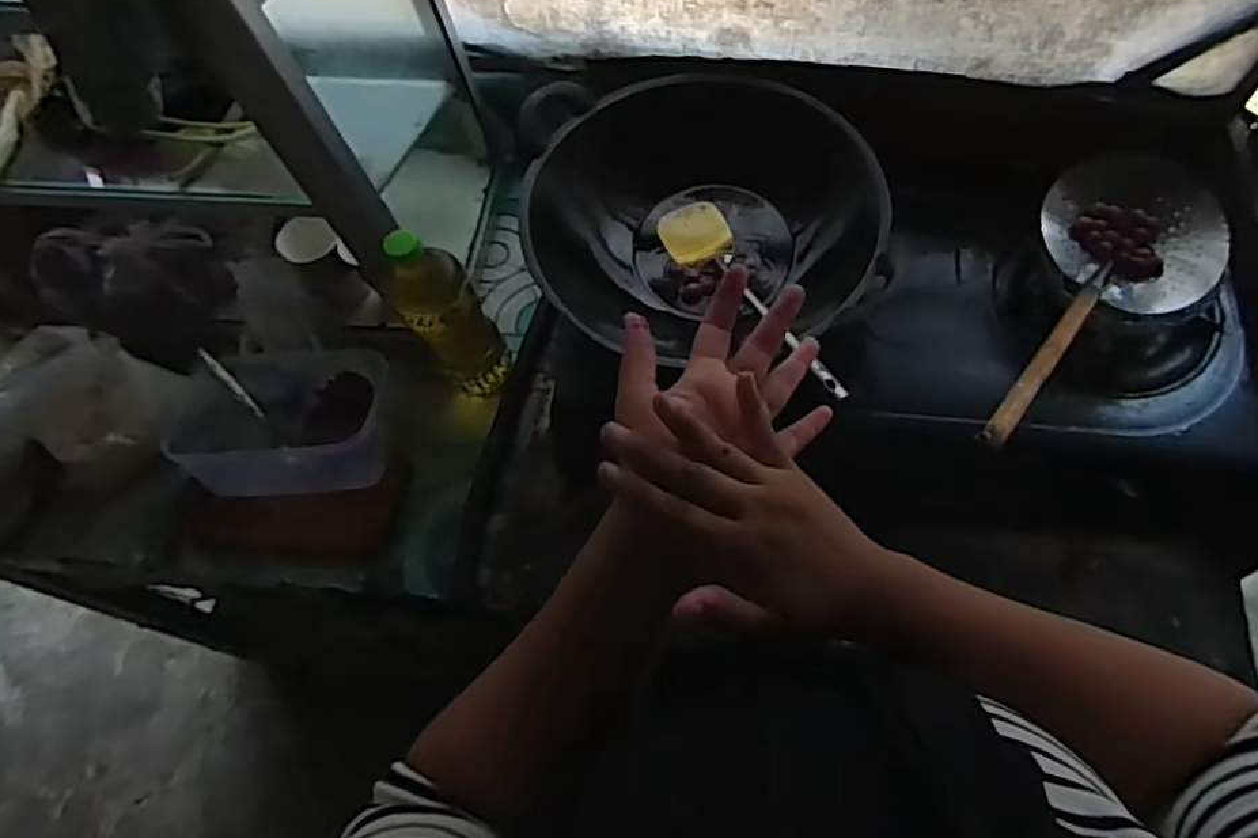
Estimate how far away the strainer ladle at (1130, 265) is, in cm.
70.0
